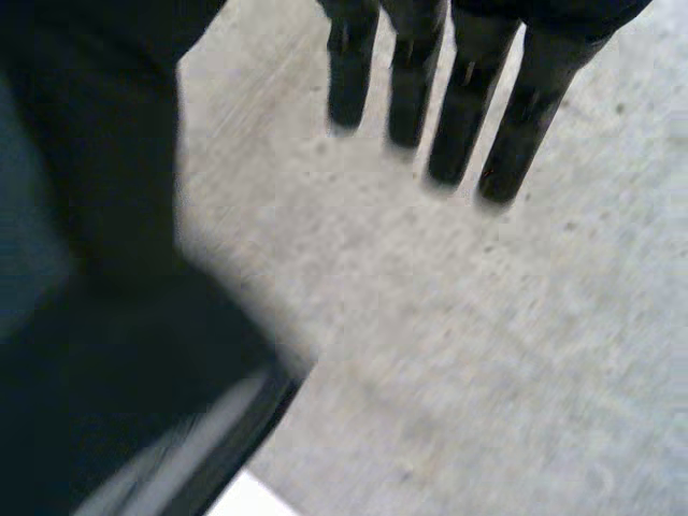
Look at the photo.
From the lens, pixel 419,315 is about 484 millimetres away.
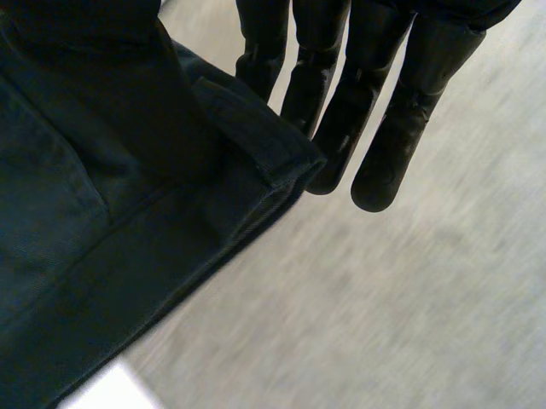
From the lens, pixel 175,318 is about 655 millimetres away.
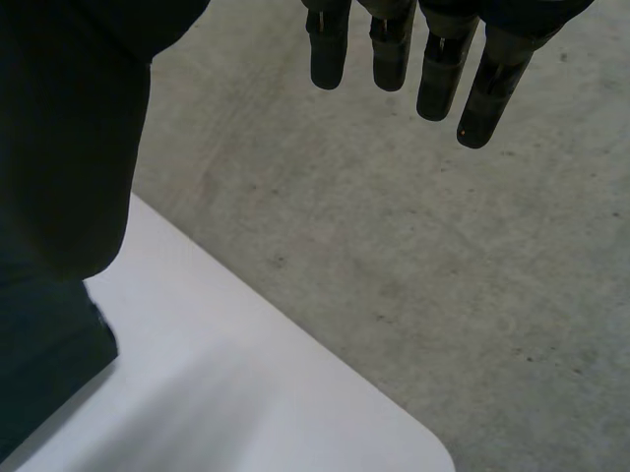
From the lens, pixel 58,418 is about 310 millimetres away.
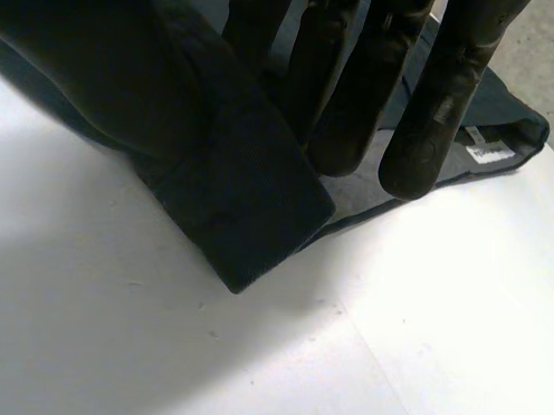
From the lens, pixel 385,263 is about 275 millimetres away.
